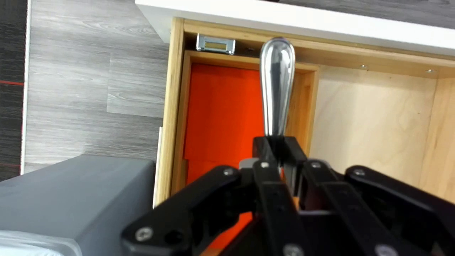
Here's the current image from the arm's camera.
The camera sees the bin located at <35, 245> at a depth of 36 cm.
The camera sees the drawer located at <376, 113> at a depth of 37 cm.
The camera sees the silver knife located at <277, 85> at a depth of 16 cm.
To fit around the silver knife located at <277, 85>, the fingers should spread 2 cm.
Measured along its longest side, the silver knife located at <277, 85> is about 6 cm.
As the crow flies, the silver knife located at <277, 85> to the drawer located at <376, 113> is 28 cm.
